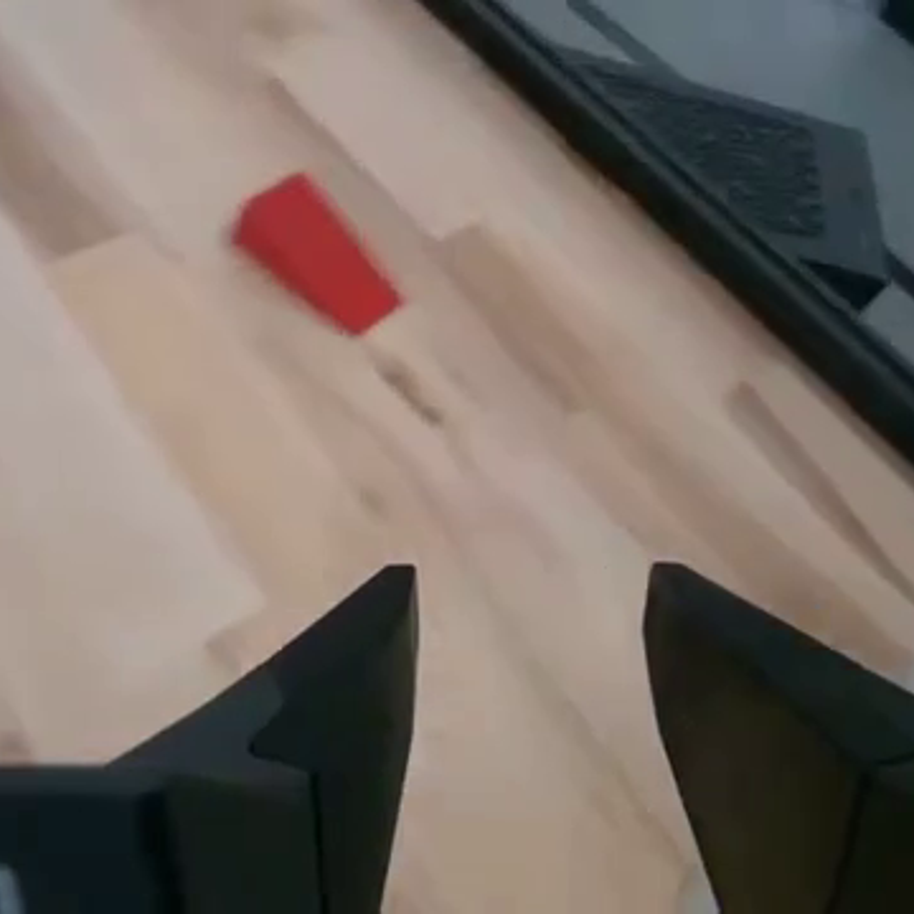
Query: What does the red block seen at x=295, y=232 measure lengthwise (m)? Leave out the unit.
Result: 0.060
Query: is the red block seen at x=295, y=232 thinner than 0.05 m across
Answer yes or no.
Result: yes
